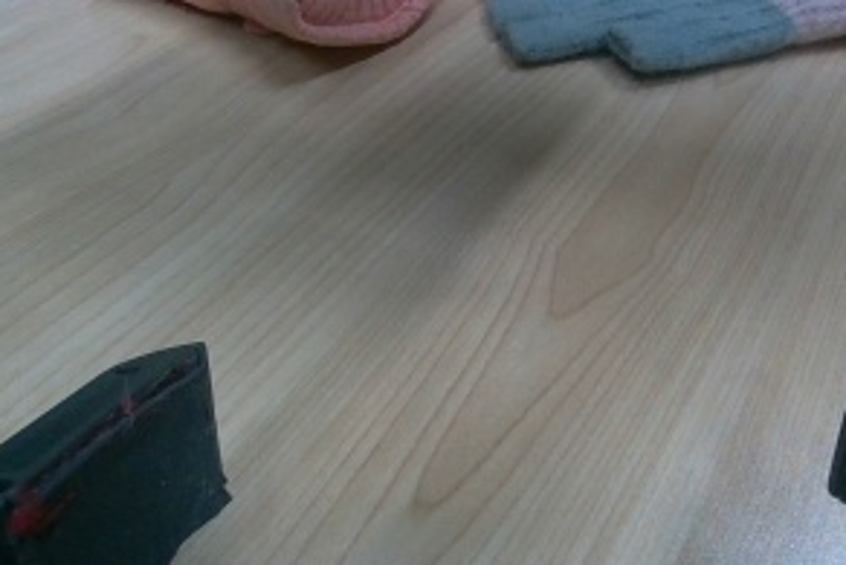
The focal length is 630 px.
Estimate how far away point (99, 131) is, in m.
0.219
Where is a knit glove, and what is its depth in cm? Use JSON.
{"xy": [667, 36], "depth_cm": 22.7}
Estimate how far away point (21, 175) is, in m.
0.203
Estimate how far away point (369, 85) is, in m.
0.232
